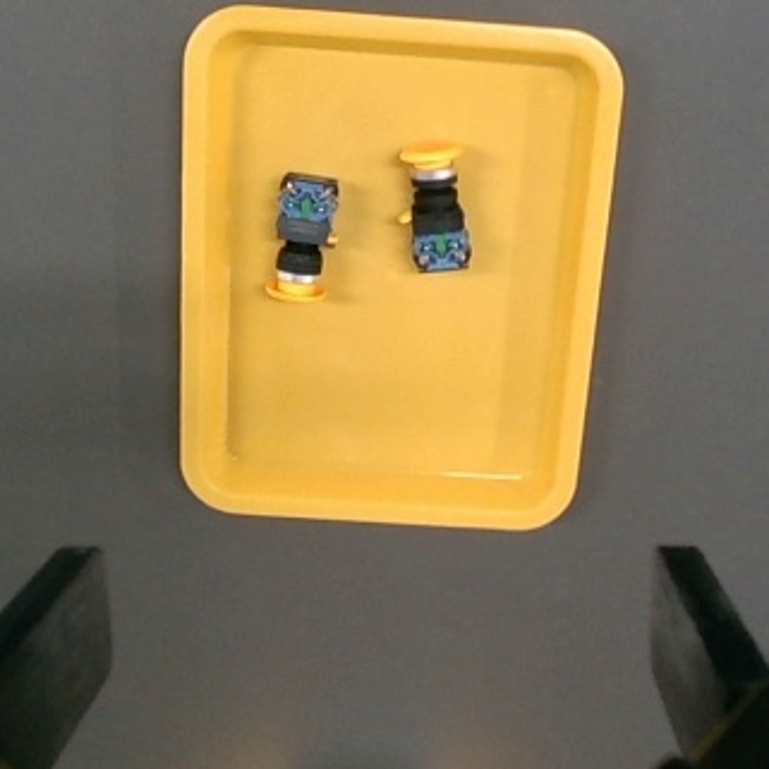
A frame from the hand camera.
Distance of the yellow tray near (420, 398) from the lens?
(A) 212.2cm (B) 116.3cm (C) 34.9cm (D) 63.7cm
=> D
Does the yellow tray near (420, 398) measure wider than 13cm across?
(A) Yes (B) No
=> A
